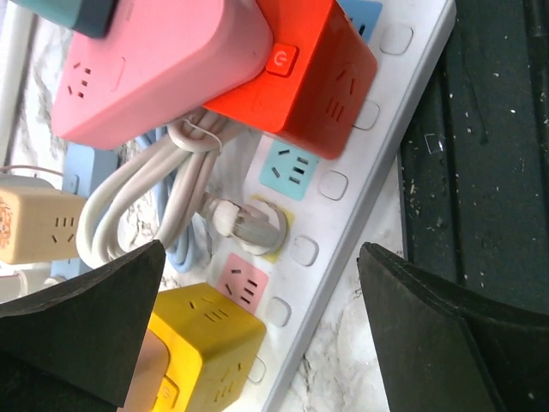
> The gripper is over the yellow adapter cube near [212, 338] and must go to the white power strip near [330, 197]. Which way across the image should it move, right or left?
right
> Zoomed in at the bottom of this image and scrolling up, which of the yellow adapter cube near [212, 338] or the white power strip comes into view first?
the yellow adapter cube
